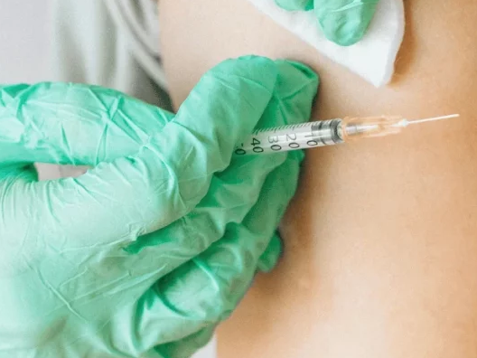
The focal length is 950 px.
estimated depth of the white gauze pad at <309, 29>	10.9 inches
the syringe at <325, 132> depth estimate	10.1 inches
